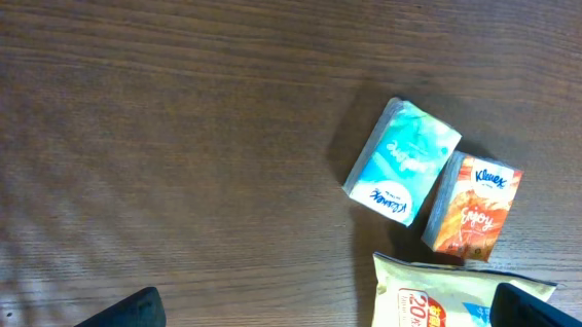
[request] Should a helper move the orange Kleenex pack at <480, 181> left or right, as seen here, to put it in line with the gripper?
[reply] Left.
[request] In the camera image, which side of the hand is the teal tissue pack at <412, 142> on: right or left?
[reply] Right.
